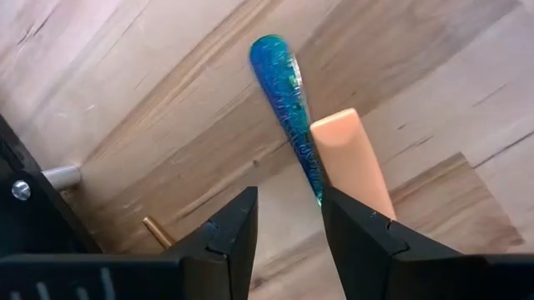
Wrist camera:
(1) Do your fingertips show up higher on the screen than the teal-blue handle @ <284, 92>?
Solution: no
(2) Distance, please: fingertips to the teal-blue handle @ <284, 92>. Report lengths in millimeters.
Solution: around 45 millimeters
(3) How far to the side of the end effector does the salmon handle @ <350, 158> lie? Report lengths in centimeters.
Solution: right: 2.2 centimeters
